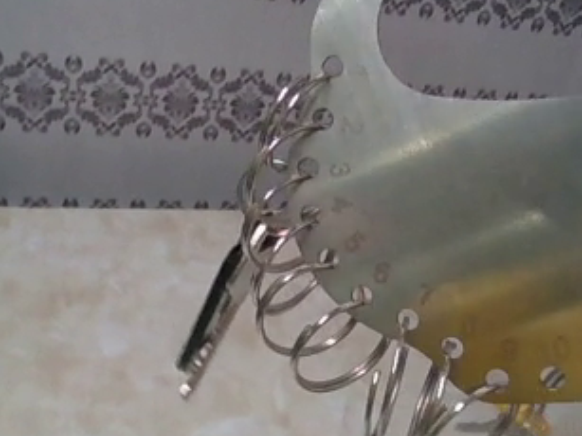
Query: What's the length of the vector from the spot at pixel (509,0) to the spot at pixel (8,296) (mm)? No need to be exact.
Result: 502 millimeters
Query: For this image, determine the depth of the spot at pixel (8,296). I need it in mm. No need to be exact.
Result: 511 millimeters
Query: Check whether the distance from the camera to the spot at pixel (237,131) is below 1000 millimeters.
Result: yes
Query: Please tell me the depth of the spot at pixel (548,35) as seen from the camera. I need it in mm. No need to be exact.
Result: 721 millimeters
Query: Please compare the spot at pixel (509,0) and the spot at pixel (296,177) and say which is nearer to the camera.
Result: the spot at pixel (296,177)
